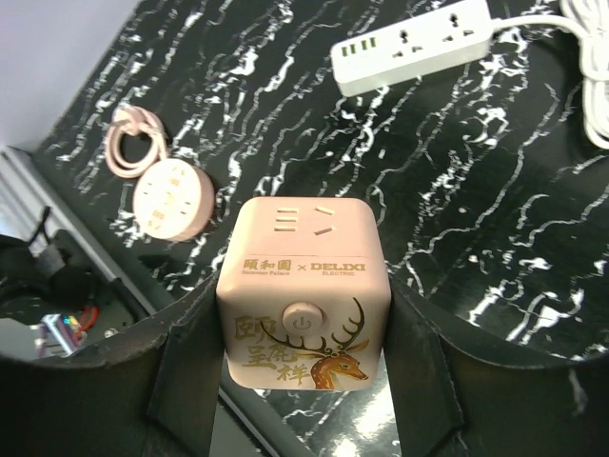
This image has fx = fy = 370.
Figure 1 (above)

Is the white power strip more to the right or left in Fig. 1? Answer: Right
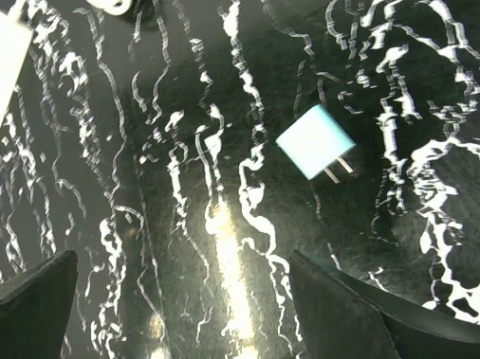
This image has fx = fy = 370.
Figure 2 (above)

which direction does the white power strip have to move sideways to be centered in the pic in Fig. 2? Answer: Right
